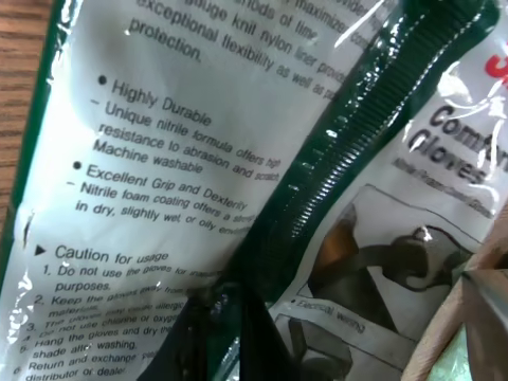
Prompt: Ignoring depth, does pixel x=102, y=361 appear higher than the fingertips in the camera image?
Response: No.

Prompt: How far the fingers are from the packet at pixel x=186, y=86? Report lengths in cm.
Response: About 6.1 cm straight-line.

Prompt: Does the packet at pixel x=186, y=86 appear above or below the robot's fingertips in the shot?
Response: The packet at pixel x=186, y=86 appears above the robot's fingertips in the shot.

